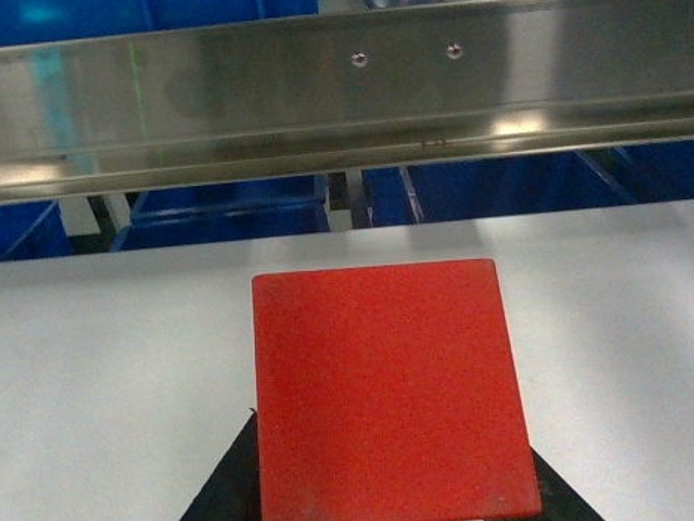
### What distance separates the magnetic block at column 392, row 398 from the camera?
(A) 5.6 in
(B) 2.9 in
B

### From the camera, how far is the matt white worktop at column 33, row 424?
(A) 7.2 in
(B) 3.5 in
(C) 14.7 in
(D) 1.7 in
C

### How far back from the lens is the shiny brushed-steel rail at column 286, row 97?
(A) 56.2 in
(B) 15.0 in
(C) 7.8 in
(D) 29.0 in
B

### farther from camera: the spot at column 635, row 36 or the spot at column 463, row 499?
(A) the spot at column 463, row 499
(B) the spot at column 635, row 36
B

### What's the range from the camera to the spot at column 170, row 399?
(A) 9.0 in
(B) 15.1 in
B

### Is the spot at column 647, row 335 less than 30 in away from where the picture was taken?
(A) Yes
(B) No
A

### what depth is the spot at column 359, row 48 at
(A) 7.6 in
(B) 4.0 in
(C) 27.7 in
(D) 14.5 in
D

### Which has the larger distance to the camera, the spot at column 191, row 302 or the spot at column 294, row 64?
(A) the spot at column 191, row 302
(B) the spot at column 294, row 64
A

